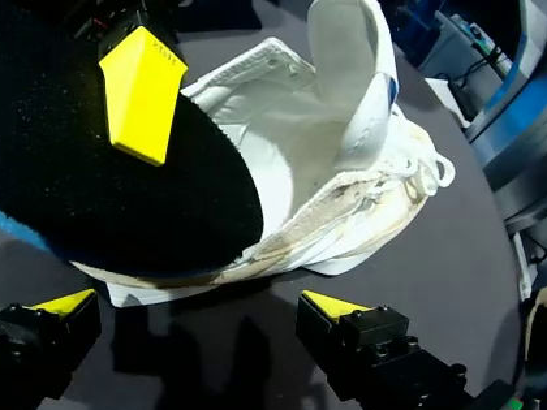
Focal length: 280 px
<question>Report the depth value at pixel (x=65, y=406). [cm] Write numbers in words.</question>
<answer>eleven centimetres</answer>
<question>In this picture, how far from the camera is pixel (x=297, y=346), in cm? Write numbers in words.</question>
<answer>seventeen centimetres</answer>
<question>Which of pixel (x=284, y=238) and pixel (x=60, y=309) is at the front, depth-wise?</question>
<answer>pixel (x=60, y=309)</answer>
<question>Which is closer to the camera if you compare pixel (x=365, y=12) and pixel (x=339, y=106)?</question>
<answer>pixel (x=365, y=12)</answer>
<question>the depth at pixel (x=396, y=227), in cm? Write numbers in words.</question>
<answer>eighteen centimetres</answer>
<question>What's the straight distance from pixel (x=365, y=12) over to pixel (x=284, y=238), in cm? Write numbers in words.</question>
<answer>ten centimetres</answer>
